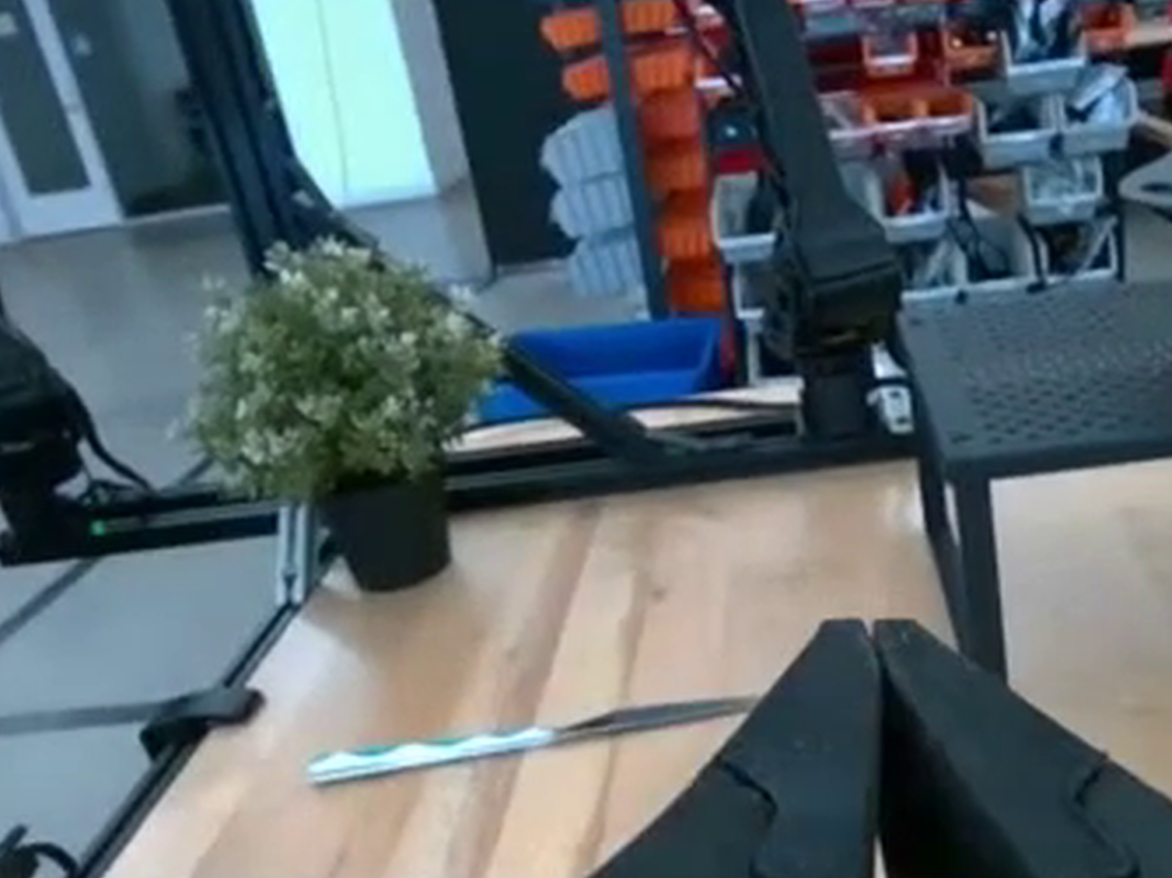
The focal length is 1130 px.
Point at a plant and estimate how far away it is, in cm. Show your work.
Pixel: (348, 362)
Edges: (209, 307), (442, 449)
Size in the image = √((442 − 209)² + (449 − 307)²) = 273 px
Actual size ≈ 15.6 cm
Depth = focal length × actual size / size in the image = 1130 × 15.6 / 273 = 64.6 cm
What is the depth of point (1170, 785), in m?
0.467
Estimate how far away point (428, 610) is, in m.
0.699
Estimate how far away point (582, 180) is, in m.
2.872
